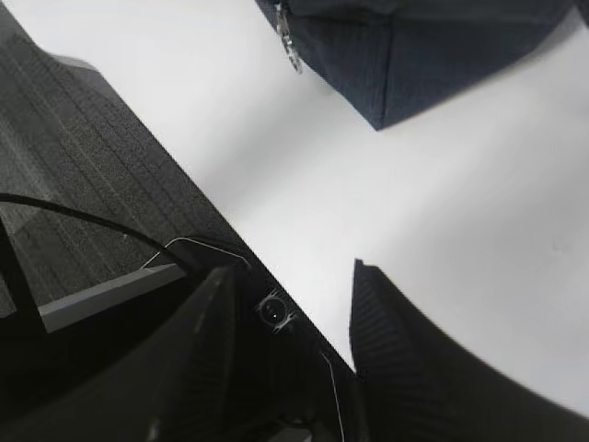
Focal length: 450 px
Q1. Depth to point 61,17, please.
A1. 39 centimeters

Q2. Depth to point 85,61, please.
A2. 37 centimeters

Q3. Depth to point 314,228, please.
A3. 30 centimeters

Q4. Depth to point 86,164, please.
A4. 116 centimeters

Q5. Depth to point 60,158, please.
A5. 118 centimeters

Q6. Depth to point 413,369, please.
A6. 7 centimeters

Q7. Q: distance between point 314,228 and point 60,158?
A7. 109 centimeters

